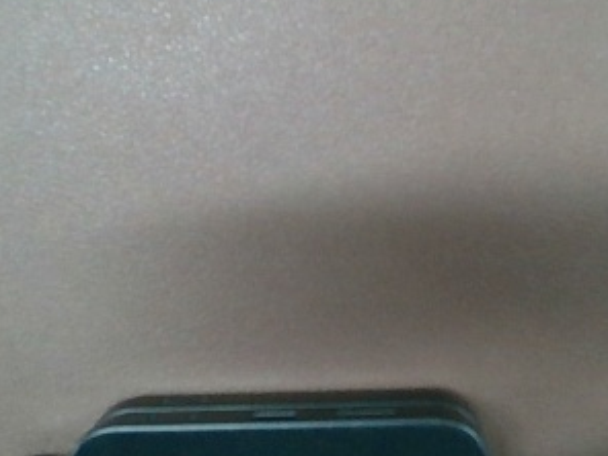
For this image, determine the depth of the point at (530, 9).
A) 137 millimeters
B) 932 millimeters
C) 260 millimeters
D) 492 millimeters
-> A)
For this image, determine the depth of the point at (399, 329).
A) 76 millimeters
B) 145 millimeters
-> B)
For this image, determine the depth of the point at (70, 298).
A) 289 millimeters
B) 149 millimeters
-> B)
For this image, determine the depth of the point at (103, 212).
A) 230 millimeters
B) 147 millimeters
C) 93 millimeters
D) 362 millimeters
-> B)
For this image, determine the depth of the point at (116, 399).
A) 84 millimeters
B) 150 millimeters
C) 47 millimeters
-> B)
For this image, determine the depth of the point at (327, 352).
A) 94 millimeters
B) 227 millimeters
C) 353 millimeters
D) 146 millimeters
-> D)
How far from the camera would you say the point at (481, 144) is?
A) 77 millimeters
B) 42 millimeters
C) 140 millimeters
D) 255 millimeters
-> C)
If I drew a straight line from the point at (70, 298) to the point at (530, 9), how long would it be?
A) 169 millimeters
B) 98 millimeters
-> B)
